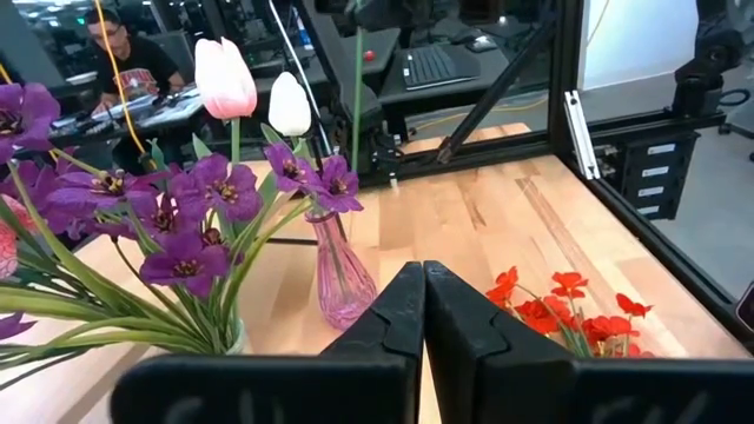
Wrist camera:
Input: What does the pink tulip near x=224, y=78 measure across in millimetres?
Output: 29 mm
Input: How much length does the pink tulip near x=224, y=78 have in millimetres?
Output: 45 mm
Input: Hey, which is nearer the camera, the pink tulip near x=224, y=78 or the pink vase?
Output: the pink tulip
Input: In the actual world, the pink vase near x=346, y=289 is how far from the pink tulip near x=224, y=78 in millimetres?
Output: 263 mm
